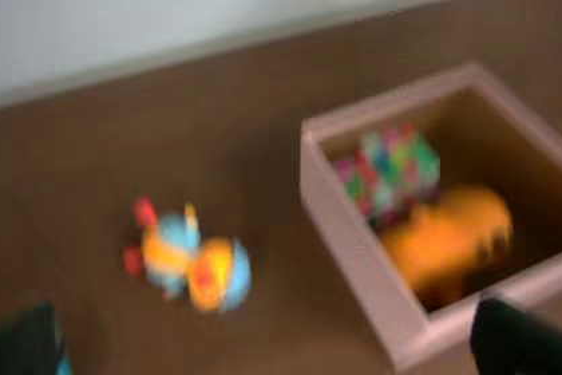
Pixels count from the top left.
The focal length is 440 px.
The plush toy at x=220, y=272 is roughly two inches across.
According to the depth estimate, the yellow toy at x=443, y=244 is fourteen inches from the camera.
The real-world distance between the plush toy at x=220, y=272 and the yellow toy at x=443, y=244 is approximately seven inches.
